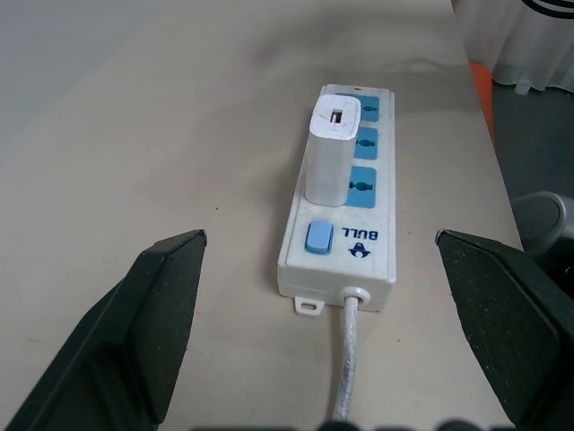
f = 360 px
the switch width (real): 13 mm
